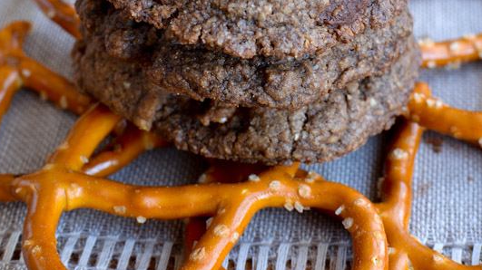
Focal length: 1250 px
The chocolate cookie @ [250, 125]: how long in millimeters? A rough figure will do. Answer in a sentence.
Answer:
The longest side of the chocolate cookie @ [250, 125] is approximately 60 millimeters.
